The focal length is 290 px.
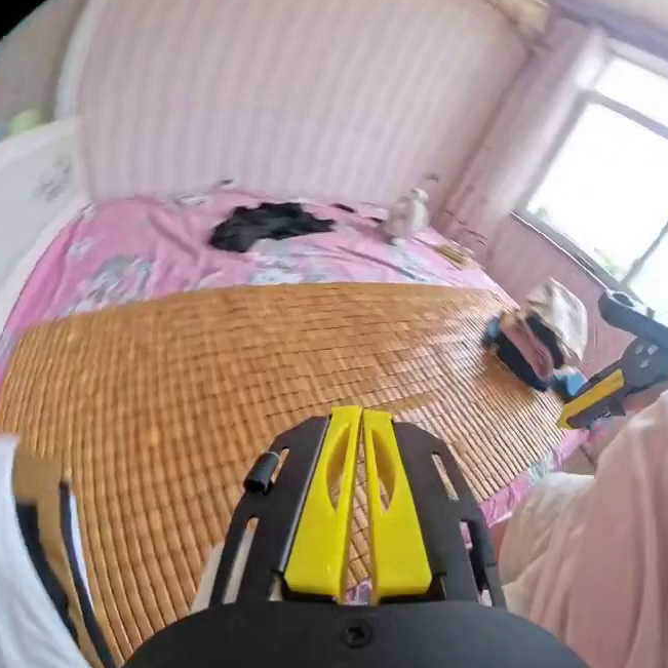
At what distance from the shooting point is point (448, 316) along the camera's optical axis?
113.1 centimetres

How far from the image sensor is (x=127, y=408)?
1.698 ft

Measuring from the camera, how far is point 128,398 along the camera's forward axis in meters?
0.535

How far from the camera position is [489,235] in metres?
2.124

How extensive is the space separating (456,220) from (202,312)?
7.465 feet

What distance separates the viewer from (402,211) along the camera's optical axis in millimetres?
1518

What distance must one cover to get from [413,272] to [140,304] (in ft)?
3.673

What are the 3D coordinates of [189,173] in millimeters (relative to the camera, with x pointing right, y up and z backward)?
(-850, 979, -1506)

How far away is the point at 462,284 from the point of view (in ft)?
4.753

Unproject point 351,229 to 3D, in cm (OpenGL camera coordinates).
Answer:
(8.5, 57.6, -156.3)

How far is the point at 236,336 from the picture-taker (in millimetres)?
747

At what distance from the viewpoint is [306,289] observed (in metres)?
0.994

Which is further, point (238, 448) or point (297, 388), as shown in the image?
point (297, 388)

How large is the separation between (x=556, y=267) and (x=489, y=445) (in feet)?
5.846

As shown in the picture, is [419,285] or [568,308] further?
[419,285]

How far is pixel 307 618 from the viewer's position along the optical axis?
0.037 metres

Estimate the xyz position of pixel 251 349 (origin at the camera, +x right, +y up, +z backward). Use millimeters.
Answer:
(-208, -33, -723)

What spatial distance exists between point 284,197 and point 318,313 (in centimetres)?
123.2

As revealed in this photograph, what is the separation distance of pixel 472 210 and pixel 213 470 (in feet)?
8.396

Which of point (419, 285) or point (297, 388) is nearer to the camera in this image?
point (297, 388)

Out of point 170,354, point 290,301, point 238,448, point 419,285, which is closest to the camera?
point 238,448

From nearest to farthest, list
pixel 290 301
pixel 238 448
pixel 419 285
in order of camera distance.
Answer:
pixel 238 448 < pixel 290 301 < pixel 419 285

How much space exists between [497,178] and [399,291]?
1741 millimetres
